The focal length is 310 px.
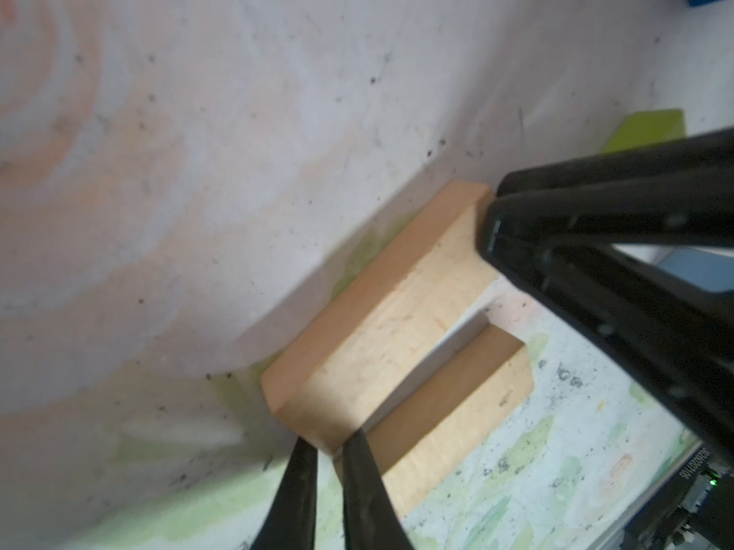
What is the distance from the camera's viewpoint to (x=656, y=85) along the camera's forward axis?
0.417 ft

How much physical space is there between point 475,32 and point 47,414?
13.0 centimetres

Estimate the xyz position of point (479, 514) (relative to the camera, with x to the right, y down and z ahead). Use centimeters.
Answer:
(5.6, 11.5, 17.0)

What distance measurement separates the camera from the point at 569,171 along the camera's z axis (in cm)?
7.8

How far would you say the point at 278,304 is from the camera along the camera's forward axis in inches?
3.04

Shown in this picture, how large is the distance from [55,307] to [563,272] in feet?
0.354

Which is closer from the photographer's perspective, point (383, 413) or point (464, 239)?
point (464, 239)

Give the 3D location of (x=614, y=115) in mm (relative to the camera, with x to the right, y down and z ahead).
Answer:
(88, -54, 120)

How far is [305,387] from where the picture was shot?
2.87 inches

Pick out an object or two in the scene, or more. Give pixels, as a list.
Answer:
- green cube (651, 131)

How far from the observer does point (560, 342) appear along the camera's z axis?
6.09 inches

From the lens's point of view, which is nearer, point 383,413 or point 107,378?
point 107,378

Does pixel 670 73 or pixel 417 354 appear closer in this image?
pixel 417 354

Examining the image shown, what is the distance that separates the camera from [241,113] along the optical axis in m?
0.060

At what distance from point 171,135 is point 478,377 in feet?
0.355

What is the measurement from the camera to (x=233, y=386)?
78 millimetres

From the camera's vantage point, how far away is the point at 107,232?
0.055 metres

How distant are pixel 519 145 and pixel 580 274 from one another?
45mm
